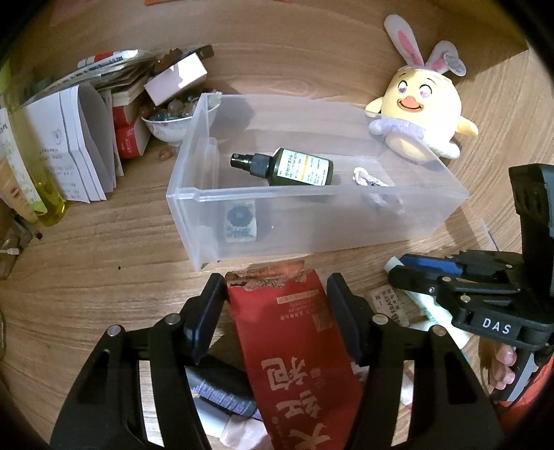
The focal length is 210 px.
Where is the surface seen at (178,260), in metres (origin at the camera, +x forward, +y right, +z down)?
(0.153, -0.077, 0.029)

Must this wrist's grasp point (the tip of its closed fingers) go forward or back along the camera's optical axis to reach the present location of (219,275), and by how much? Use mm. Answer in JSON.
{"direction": "back", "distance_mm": 19}

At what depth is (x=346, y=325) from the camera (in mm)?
82

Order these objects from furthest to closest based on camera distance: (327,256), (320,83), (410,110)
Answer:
(320,83) > (410,110) > (327,256)

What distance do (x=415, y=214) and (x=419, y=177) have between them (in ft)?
0.32

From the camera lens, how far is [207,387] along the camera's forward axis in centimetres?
8.1

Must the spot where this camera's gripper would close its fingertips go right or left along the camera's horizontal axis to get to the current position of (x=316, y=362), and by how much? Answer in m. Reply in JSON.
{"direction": "right", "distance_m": 0.020}

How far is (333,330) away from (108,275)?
0.17 meters

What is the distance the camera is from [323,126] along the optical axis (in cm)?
24.2

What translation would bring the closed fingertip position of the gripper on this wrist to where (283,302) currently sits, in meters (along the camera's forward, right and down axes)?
(-0.025, 0.003, 0.006)

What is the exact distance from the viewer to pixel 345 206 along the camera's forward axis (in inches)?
4.98

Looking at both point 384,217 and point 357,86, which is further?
point 357,86

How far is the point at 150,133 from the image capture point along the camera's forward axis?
237 millimetres

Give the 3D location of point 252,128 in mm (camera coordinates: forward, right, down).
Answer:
(230, -28, -111)

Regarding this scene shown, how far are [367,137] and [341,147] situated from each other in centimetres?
4.4

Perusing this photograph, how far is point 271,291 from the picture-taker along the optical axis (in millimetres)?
108

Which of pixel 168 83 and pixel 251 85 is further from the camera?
pixel 251 85

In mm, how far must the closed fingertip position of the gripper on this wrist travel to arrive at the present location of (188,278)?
67

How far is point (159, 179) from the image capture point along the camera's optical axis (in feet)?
0.68

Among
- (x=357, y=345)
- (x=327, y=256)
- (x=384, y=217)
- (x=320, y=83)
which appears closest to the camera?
(x=357, y=345)

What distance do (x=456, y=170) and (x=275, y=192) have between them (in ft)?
1.34

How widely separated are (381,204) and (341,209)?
3.1 cm

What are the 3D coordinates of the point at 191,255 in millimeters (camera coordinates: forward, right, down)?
(134, -57, 21)

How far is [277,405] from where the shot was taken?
7.7cm

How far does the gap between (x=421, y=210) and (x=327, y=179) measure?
0.291 ft

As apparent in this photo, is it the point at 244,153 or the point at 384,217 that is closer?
the point at 384,217

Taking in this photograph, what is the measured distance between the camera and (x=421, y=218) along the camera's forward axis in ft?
0.54
